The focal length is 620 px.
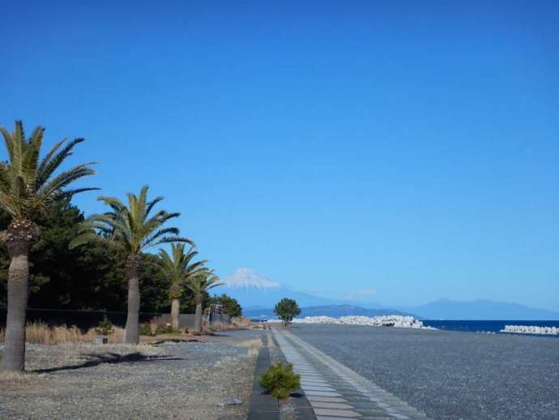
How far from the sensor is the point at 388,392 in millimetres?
14273

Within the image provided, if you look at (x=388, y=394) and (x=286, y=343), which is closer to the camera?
(x=388, y=394)

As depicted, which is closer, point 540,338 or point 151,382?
point 151,382

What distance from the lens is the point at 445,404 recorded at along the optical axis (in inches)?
509

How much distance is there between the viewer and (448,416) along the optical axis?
1123cm

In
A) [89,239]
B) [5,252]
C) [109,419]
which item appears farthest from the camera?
[5,252]

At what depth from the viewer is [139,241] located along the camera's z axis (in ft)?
90.4

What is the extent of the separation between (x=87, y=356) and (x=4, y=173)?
8235 millimetres

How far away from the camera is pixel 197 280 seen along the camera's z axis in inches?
2026

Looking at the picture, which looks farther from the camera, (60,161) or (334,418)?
(60,161)

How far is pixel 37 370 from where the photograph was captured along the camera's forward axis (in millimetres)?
16109

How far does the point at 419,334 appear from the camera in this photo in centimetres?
6950

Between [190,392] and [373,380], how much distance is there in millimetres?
6470

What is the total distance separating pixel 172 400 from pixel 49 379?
4.16 metres

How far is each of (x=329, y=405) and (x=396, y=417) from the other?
130cm

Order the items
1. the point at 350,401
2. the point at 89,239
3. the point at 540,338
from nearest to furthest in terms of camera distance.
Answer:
the point at 350,401, the point at 89,239, the point at 540,338

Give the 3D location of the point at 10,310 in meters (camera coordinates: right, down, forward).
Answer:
(-6.56, 2.46, 15.11)

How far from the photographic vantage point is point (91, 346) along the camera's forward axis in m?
25.2

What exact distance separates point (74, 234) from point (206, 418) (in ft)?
102

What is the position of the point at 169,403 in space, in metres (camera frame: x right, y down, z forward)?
(-1.93, 3.40, 10.93)

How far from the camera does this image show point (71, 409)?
10.0 meters

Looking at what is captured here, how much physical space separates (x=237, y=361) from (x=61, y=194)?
27.7ft

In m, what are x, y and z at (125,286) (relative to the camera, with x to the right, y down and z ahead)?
(-12.34, 6.16, 49.91)
